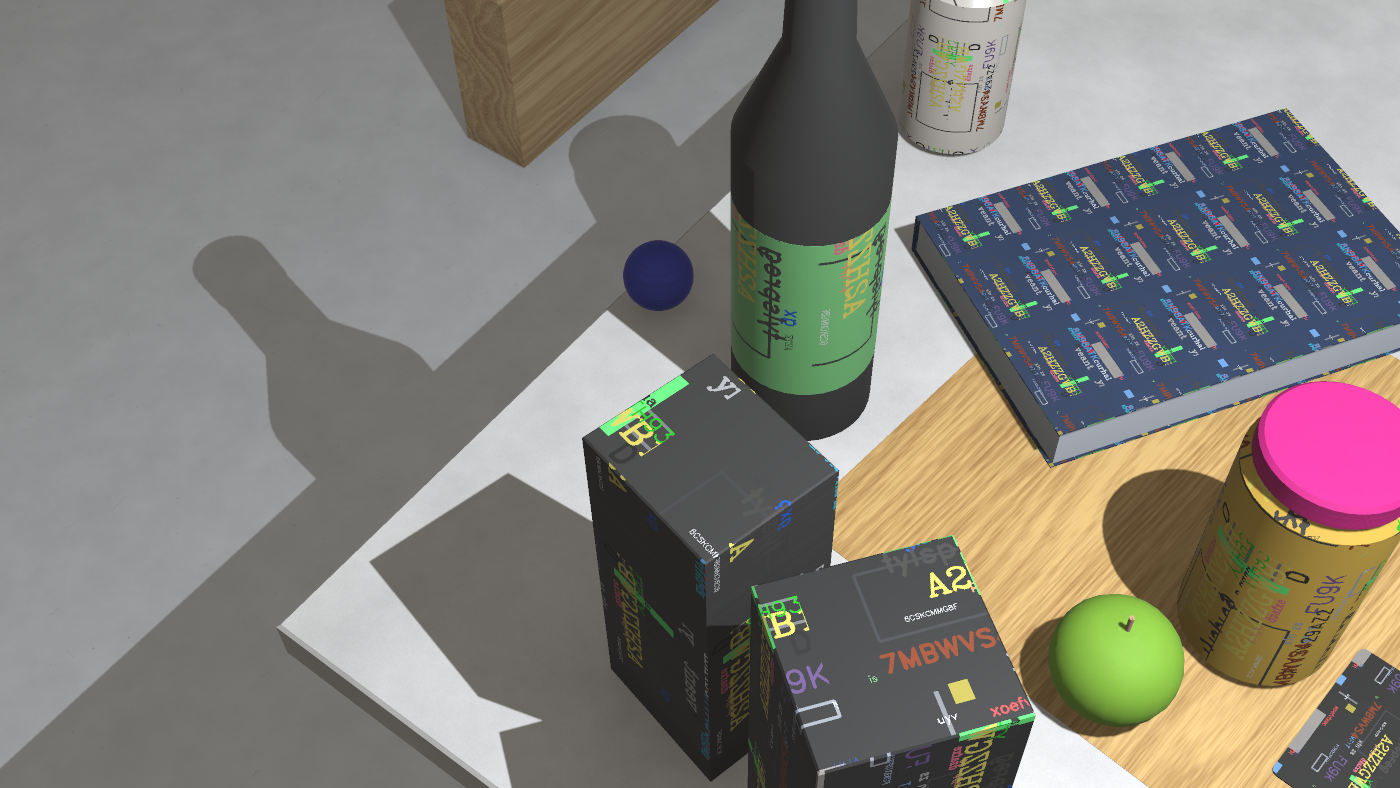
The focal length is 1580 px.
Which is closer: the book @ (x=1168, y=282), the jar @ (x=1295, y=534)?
the jar

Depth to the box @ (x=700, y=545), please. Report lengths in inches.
22.8 in

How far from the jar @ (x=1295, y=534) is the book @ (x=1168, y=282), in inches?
9.7 in

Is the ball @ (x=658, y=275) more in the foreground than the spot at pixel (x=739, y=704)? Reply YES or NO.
NO

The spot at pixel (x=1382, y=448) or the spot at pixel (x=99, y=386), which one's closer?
the spot at pixel (x=1382, y=448)

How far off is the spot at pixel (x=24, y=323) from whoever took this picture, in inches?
72.0 in

